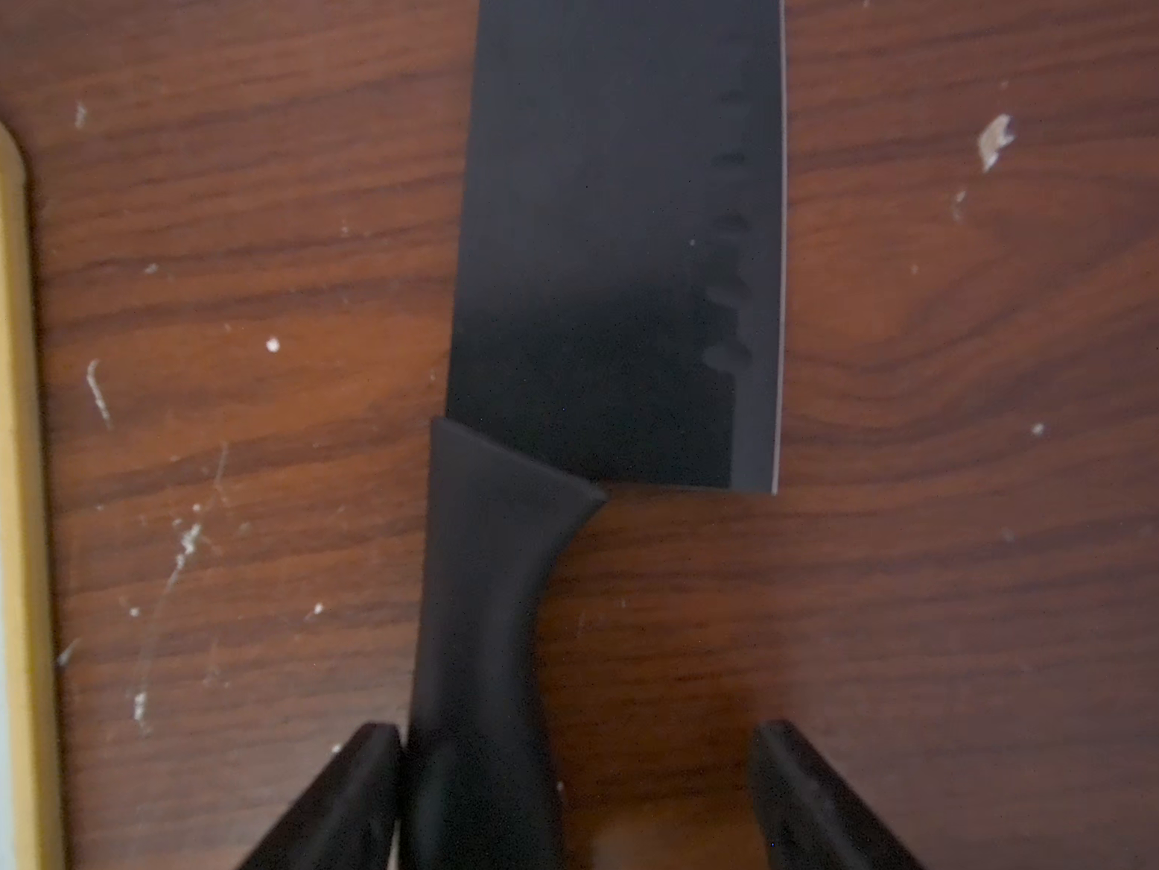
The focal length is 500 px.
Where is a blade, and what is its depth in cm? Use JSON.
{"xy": [615, 361], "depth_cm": 10.6}
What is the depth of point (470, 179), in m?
0.113
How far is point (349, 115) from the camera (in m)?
0.117
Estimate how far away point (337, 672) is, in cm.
10.8
